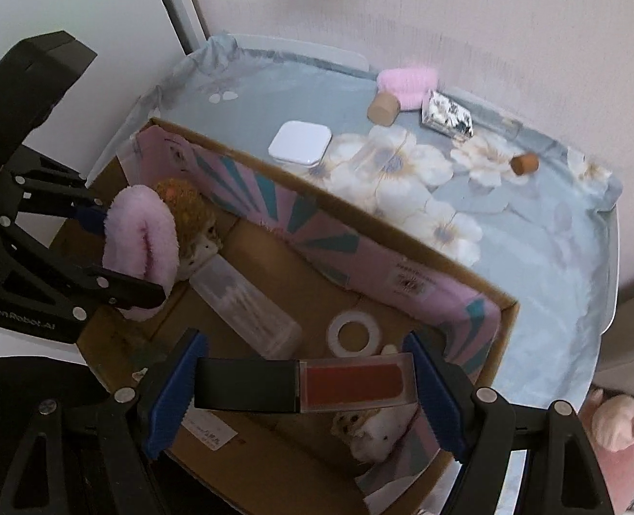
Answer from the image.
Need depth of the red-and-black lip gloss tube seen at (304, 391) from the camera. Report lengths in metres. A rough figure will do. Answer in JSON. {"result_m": 0.09}
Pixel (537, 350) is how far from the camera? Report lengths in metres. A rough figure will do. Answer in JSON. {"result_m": 0.20}
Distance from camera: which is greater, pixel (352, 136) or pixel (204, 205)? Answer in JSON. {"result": "pixel (352, 136)"}
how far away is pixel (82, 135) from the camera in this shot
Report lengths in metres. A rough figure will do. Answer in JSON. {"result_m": 0.28}
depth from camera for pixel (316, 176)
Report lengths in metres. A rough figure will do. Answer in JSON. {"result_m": 0.29}
